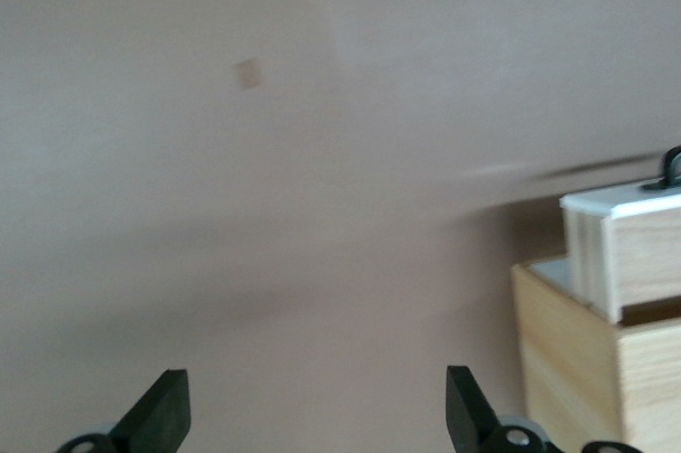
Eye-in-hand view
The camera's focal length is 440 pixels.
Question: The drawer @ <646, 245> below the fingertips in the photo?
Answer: No.

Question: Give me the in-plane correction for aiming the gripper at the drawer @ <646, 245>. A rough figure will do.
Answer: 293 mm right, 9 mm up.

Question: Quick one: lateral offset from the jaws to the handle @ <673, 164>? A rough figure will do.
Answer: 298 mm right.

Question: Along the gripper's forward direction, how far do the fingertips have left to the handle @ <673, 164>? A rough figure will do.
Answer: Roughly 224 mm.

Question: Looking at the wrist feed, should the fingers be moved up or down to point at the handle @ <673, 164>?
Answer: Up.

